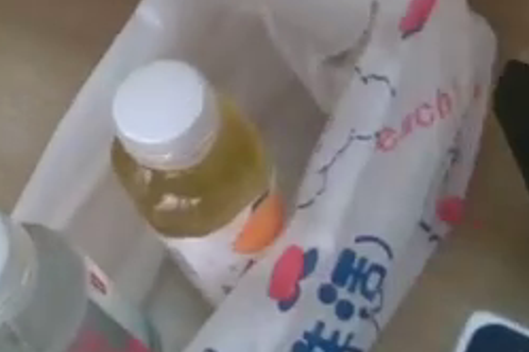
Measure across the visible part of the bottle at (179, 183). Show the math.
Actual size ≈ 5.9 cm
Opposite edges: (140, 214), (253, 128)
Apparent size = √((253 − 140)² + (214 − 128)²) = 142 px
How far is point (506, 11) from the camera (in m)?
0.456
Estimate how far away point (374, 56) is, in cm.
32.4
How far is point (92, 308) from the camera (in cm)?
27.1
